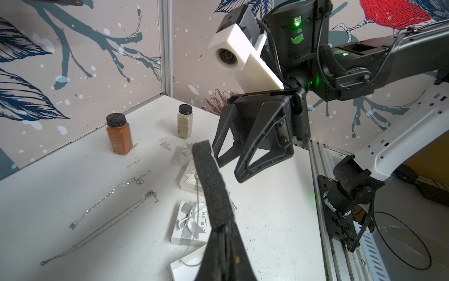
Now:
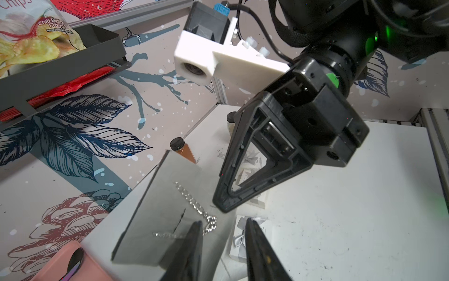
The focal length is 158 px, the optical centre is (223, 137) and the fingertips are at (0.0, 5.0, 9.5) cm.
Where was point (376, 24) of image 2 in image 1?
[312, 74]
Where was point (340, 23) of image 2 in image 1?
[297, 67]
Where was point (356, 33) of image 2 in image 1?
[304, 76]
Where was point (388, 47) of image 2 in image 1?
[315, 90]
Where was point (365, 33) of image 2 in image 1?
[308, 78]
